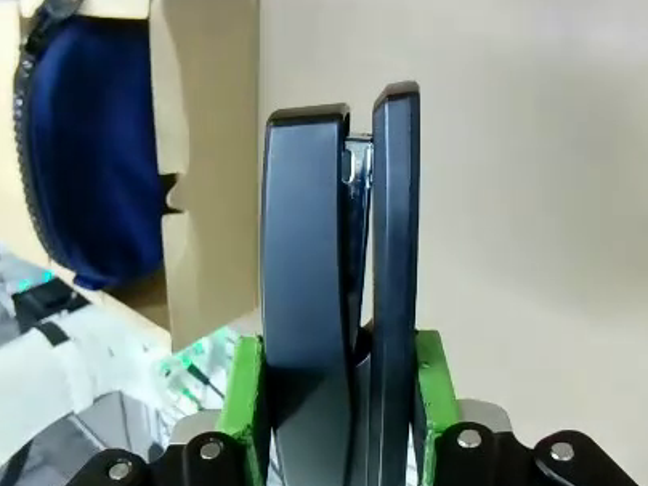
The range from the camera to the surface at (541,194) is 28.6 cm.
The surface at (289,299) lies at roughly 13.8 cm from the camera.
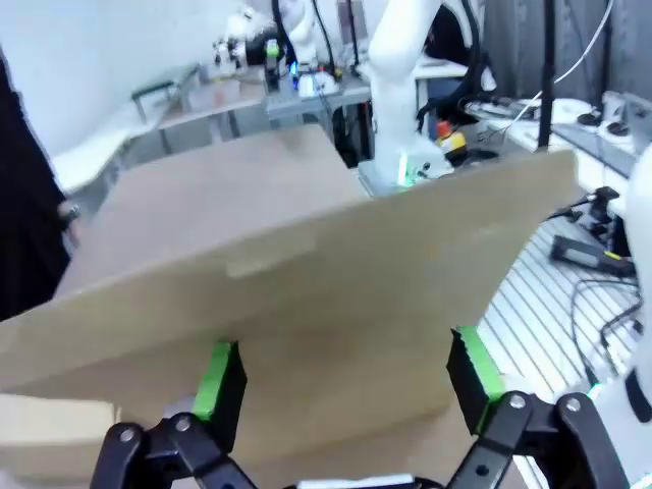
The range from the camera to the surface at (196,187) is 78.6 cm.
The surface at (243,139) lies at roughly 100.8 cm from the camera.
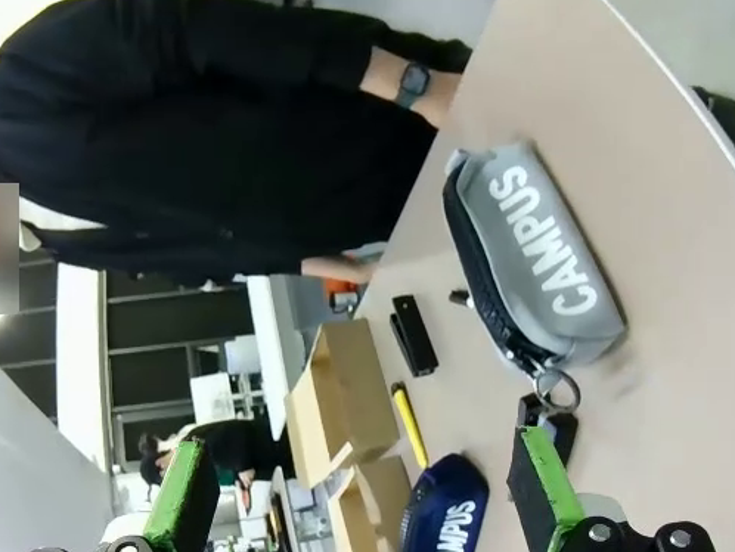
The range from the camera to the surface at (462,455) is 66.8 cm.
The surface at (22,431) lies at roughly 328.9 cm from the camera.
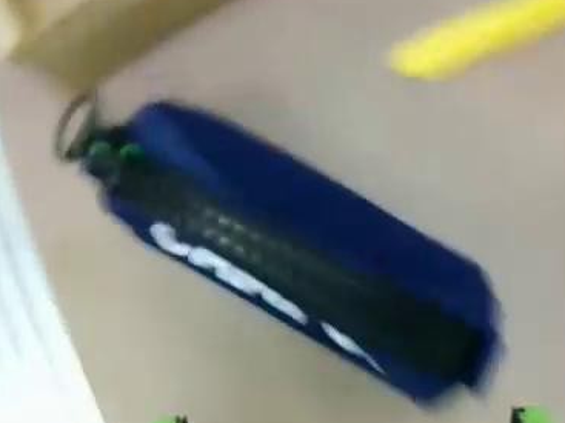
The range from the camera to the surface at (159,108) is 26.7 cm.
The surface at (419,240) lies at roughly 29.2 cm from the camera.
